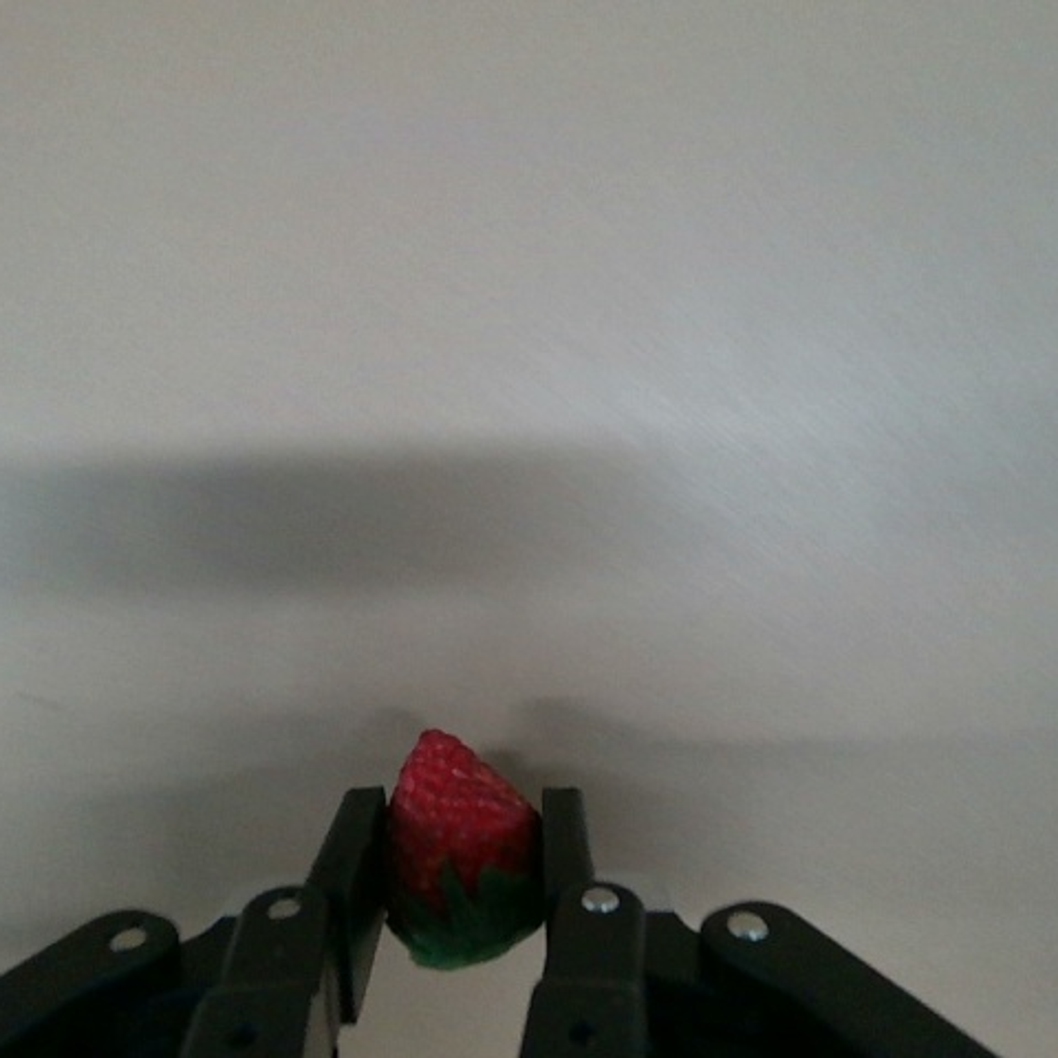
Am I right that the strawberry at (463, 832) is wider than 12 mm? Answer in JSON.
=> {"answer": true}
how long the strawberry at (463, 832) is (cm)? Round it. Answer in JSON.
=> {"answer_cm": 4}
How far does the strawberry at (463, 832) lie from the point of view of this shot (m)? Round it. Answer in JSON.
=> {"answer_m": 0.14}
